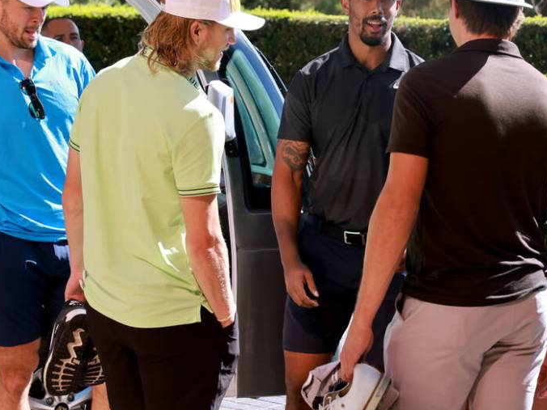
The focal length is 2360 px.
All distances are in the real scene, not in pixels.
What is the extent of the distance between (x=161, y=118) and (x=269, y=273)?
378 cm

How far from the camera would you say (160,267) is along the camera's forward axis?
6741 mm

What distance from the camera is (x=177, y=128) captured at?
6547 mm

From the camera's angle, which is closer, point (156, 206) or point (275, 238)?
point (156, 206)

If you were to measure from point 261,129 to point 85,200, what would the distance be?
3.70 m

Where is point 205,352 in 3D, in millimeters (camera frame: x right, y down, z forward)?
(-198, 429, 6852)

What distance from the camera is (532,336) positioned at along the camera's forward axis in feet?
22.0

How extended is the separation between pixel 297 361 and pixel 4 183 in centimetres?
130

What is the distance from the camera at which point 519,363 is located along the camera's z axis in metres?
6.72

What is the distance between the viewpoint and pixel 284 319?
31.0ft

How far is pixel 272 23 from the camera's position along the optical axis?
3935cm

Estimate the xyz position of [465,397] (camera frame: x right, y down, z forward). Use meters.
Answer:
(0.55, 0.55, 6.69)

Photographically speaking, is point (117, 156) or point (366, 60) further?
point (366, 60)

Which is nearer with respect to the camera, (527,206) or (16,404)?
(527,206)

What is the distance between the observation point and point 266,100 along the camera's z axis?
10557mm

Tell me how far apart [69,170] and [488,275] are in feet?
5.55

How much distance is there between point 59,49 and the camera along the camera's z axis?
936cm

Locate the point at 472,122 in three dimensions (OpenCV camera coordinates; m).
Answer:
(0.54, -0.22, 6.36)

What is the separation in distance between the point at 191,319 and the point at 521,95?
3.80 ft

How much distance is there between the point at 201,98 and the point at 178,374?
0.80 meters

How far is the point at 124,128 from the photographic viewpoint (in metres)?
6.62
